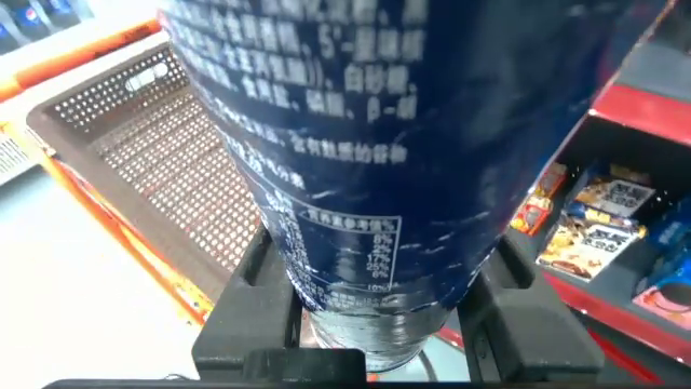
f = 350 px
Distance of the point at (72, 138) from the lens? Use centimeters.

50.3 cm.

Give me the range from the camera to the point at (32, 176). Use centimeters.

About 133.2 cm.

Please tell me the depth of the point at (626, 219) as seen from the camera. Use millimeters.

That's 574 mm.

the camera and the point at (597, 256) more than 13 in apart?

yes

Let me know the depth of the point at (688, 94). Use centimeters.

I'd estimate 42.7 cm.

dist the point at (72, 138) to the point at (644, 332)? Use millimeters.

Roughly 1045 mm in a straight line.

